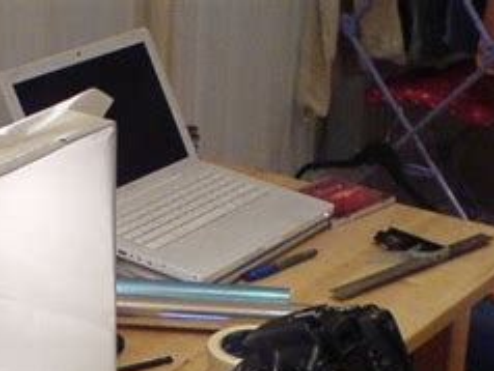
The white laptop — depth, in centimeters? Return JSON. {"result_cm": 306}
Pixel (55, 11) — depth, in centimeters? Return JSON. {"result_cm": 339}
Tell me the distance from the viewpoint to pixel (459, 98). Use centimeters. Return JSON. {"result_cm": 388}
